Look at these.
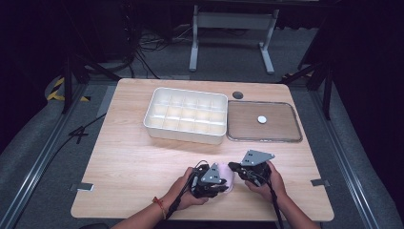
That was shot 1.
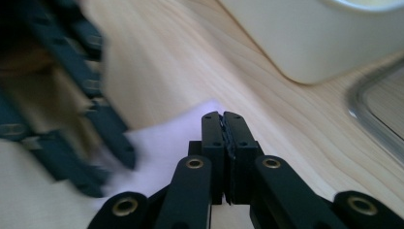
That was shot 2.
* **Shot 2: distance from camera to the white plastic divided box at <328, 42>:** 0.147 metres
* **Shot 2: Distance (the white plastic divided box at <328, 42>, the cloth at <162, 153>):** 0.139 metres
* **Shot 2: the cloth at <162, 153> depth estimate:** 0.144 metres
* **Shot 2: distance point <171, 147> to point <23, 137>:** 0.080 metres
